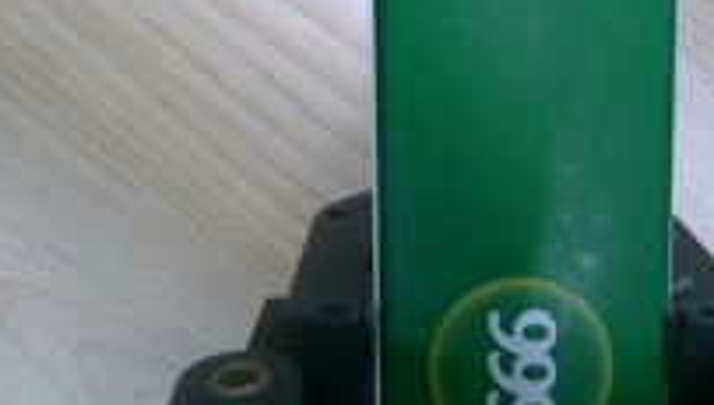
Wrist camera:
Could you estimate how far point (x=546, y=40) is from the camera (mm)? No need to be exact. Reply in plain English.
Roughly 72 mm.
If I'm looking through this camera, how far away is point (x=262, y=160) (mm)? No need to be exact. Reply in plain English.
It's 213 mm away.
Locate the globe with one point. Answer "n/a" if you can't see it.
n/a
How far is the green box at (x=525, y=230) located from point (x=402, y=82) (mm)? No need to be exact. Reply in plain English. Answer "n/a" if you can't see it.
I'd say 19 mm.
